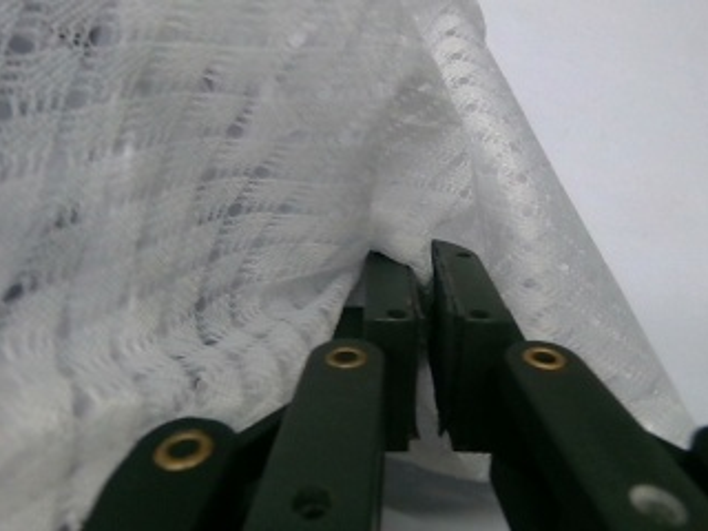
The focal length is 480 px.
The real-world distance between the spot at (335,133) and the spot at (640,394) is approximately 8.0 centimeters.
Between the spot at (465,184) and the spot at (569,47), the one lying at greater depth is the spot at (569,47).
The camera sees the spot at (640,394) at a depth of 9.1 centimeters.
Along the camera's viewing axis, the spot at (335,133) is 9.9 centimeters out.
